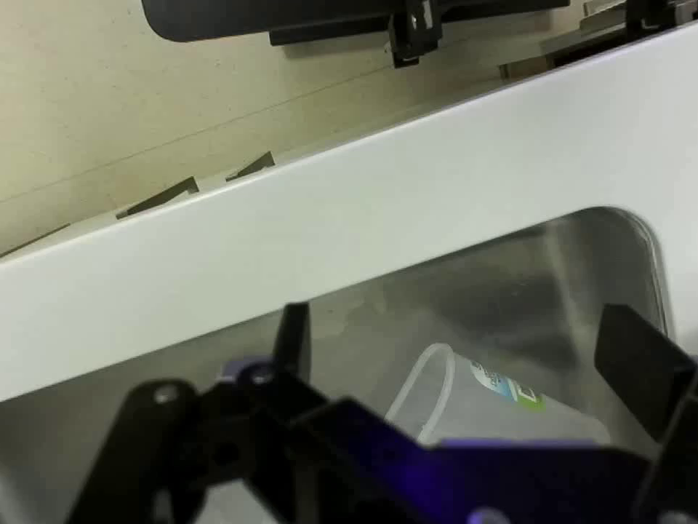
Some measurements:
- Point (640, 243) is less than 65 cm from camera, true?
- yes
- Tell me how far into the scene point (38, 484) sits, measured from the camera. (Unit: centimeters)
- Maybe 61.9 cm.
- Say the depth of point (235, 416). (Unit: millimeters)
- Looks like 112 mm.
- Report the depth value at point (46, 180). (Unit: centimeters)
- It's roughly 90.0 cm from the lens.
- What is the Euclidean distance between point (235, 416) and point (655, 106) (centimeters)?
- Somewhere around 39.0 cm.
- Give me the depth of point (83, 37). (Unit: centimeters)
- It's 83.6 cm away.
